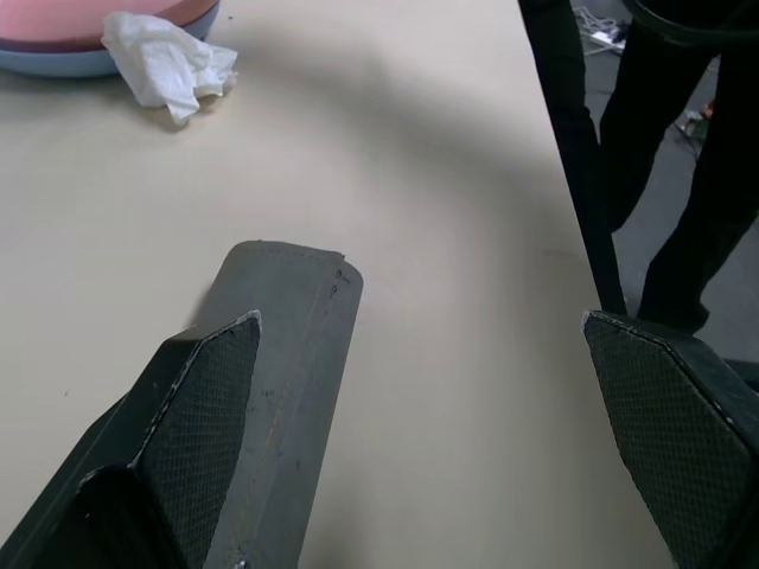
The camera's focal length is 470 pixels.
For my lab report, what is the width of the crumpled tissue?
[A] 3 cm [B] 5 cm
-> [B]
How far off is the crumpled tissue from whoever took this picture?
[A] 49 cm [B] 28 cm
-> [B]
